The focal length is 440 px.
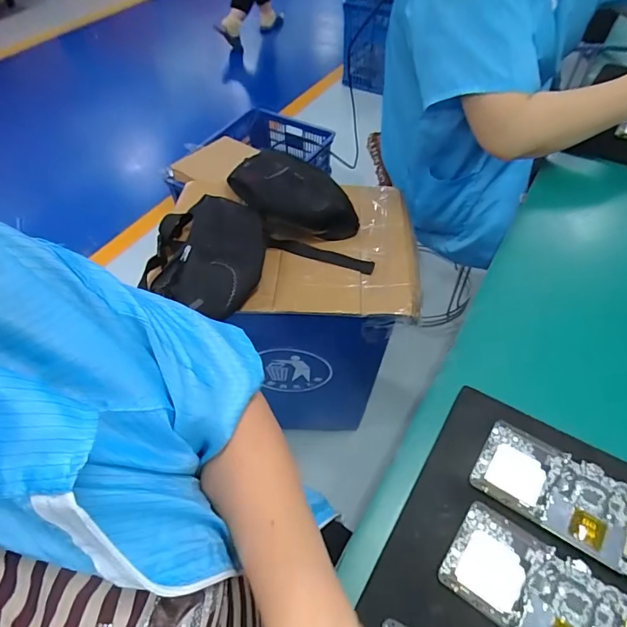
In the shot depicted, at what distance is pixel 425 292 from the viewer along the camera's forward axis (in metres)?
1.51

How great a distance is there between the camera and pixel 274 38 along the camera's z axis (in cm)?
245.4

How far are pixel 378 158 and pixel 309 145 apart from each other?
0.83 metres

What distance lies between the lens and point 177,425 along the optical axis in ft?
0.94

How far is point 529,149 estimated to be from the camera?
0.65 m

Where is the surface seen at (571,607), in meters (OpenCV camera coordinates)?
(0.189, 0.216, 0.323)

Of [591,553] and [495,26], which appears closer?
[591,553]

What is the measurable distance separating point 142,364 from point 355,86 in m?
2.34

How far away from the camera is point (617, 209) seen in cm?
63.1

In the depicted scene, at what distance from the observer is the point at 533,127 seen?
619 millimetres

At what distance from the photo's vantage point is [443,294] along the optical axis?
1.50 m

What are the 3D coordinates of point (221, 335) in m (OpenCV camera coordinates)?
(-0.077, 0.018, 0.367)

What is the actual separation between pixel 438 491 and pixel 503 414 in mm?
100

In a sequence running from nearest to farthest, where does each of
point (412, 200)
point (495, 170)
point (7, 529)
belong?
point (7, 529), point (495, 170), point (412, 200)

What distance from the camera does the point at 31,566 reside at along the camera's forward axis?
19.3 centimetres

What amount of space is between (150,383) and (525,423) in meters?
0.34

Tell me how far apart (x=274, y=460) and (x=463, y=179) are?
73.3cm

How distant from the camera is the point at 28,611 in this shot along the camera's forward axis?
0.628 feet

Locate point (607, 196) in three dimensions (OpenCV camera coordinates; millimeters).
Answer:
(434, -173, 650)

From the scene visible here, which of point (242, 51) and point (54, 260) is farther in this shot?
point (242, 51)

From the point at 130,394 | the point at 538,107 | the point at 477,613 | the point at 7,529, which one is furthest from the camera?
the point at 538,107

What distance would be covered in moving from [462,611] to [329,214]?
0.62 m
